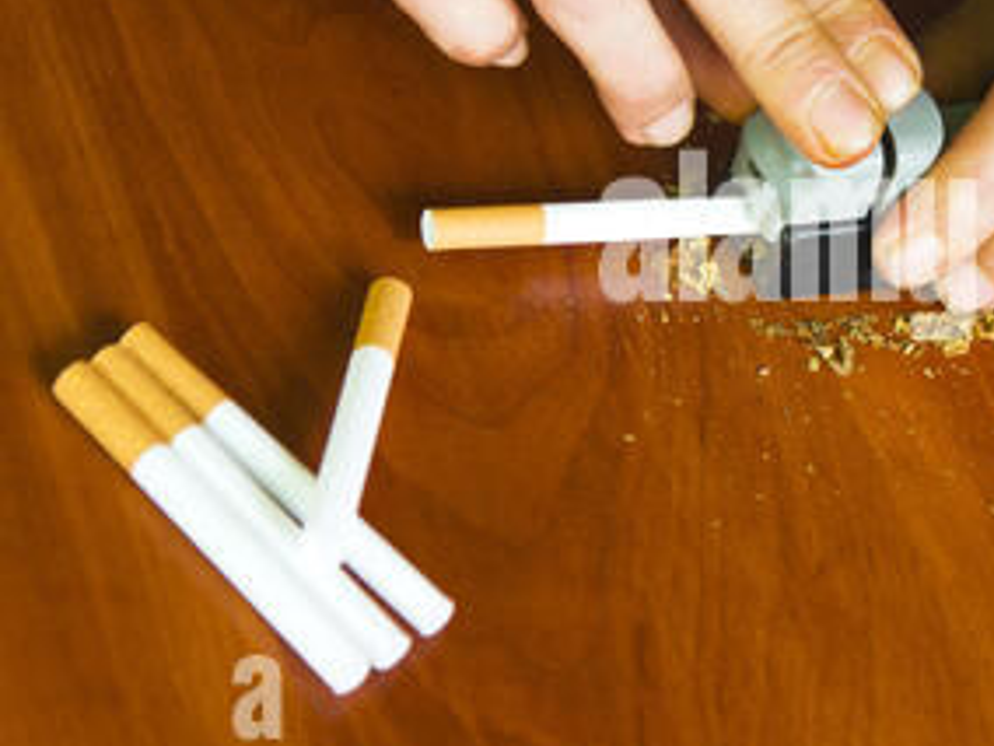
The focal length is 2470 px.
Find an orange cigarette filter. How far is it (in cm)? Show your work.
Position in the image: (484, 229)
Edge pixels: (421, 232), (544, 225)
Size in the image = √((544 - 421)² + (232 - 225)²) = 123 px
Actual size ≈ 2.6 cm
Depth = focal length · actual size / size in the image = 2470 · 2.6 / 123 = 52.2 cm
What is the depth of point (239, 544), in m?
0.48
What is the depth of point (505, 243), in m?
0.53
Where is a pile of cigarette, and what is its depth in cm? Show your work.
Position in the image: (271, 492)
Edge pixels: (120, 341), (421, 635)
Size in the image = √((421 - 120)² + (635 - 341)²) = 421 px
Actual size ≈ 8.2 cm
Depth = focal length · actual size / size in the image = 2470 · 8.2 / 421 = 48.1 cm
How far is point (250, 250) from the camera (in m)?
0.53
